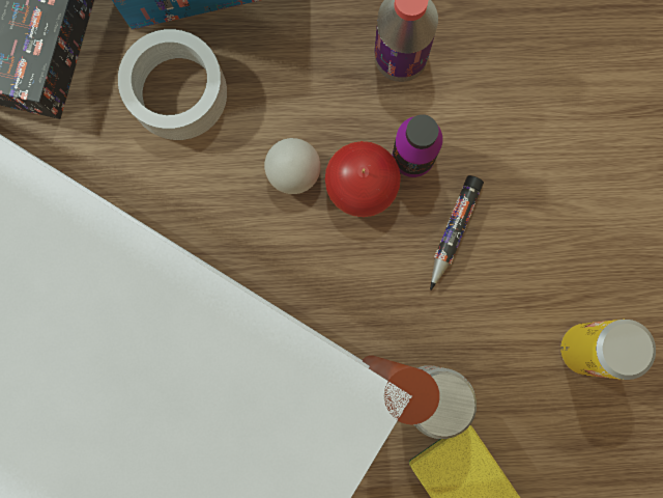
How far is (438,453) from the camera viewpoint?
0.821 m

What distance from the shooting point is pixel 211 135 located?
0.896 m

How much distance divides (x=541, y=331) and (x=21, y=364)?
24.94 inches

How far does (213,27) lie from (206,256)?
246mm

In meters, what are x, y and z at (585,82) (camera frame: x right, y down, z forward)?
(0.274, -0.179, 0.896)

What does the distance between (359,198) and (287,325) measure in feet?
1.637

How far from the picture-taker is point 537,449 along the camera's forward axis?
2.798ft

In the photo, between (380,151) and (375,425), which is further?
(380,151)

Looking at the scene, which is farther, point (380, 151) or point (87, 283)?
point (380, 151)

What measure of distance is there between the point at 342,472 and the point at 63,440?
10.7cm

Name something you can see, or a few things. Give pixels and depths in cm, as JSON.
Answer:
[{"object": "can", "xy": [609, 349], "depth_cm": 73.1}, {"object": "bottle", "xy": [418, 145], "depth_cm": 78.4}, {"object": "ball", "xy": [292, 166], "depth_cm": 83.4}]

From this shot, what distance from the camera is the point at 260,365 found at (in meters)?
0.330

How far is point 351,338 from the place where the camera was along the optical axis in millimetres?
869

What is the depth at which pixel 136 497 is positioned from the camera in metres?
0.325

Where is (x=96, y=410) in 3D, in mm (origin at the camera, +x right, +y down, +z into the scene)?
(-90, 62, 329)

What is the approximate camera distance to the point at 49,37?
847 mm

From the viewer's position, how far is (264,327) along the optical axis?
13.05 inches
